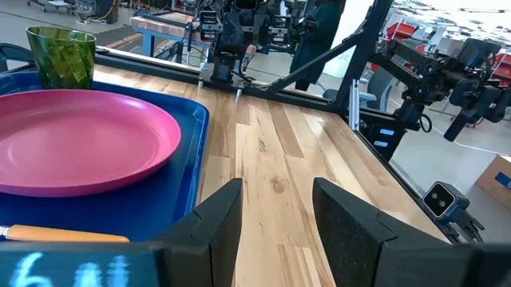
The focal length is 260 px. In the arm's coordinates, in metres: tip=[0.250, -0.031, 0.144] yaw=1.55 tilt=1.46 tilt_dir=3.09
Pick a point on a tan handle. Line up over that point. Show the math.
Tan handle: at (21, 232)
Where the gripper would land: below the image
Error right in the image ≈ -0.186 m
Error up in the image ≈ 0.074 m
Image right, in the arm's axes = (cos(yaw), sin(yaw)) = (cos(1.55), sin(1.55)) = (0.021, 1.000)
Image up, in the arm's axes = (-sin(yaw), cos(yaw)) = (-1.000, 0.021)
Move = error right × image right + error up × image up = -0.186 × (0.021, 1.000) + 0.074 × (-1.000, 0.021) = (-0.078, -0.184) m
Target = tip + move = (0.250, -0.031) + (-0.078, -0.184) = (0.172, -0.215) m
Length of the move = √((-0.078)² + (-0.184)²) = 0.200 m
Already lined up (within 0.02 m)? 0.200 ≥ 0.02, so no
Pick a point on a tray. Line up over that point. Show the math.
Tray: at (133, 211)
Where the gripper would land: below the image
Error right in the image ≈ -0.115 m
Error up in the image ≈ 0.132 m
Image right, in the arm's axes = (cos(yaw), sin(yaw)) = (cos(1.55), sin(1.55)) = (0.021, 1.000)
Image up, in the arm's axes = (-sin(yaw), cos(yaw)) = (-1.000, 0.021)
Move = error right × image right + error up × image up = -0.115 × (0.021, 1.000) + 0.132 × (-1.000, 0.021) = (-0.134, -0.112) m
Target = tip + move = (0.250, -0.031) + (-0.134, -0.112) = (0.116, -0.143) m
Length of the move = √((-0.134)² + (-0.112)²) = 0.175 m
Already lined up (within 0.02 m)? 0.175 ≥ 0.02, so no
